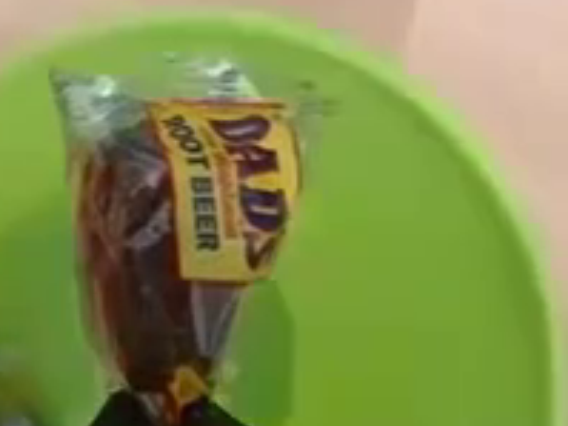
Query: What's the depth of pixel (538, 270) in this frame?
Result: 19.6cm from the camera.
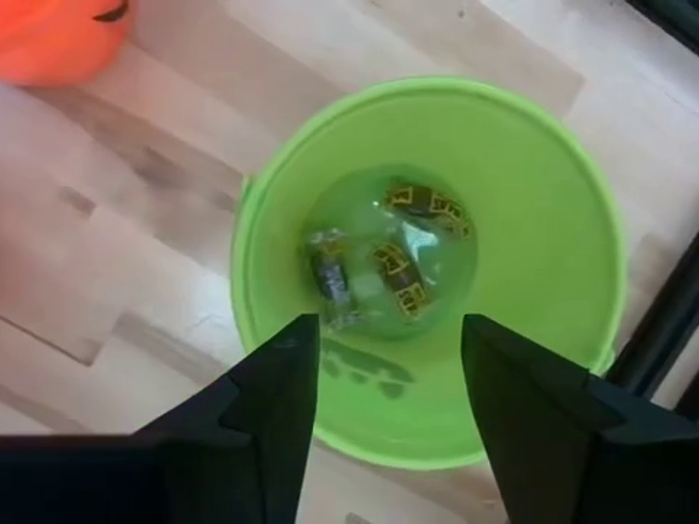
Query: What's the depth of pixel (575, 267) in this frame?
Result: 19.8cm from the camera.
